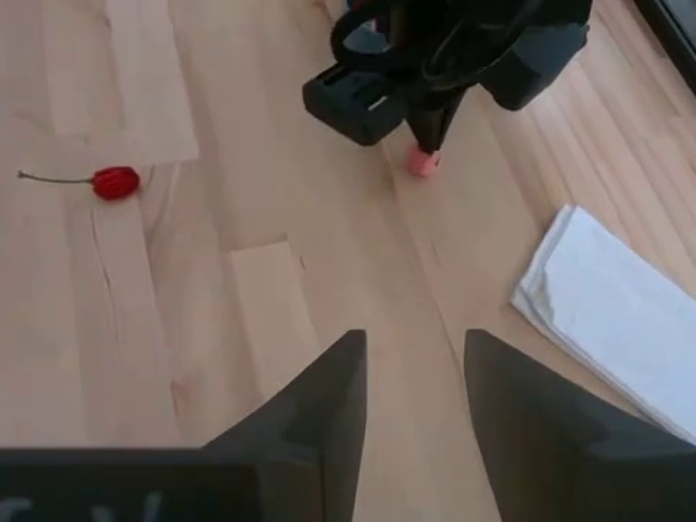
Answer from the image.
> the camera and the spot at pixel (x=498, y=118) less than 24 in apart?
yep
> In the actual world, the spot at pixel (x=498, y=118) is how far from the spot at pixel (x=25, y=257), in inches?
Somewhere around 15.1 in.
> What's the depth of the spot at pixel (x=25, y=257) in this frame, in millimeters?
It's roughly 305 mm from the lens.
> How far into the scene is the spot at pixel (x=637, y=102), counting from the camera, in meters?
I'd estimate 0.474 m.
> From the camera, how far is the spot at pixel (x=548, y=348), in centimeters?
Depth: 34.2 cm.
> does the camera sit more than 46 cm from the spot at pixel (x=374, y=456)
nope
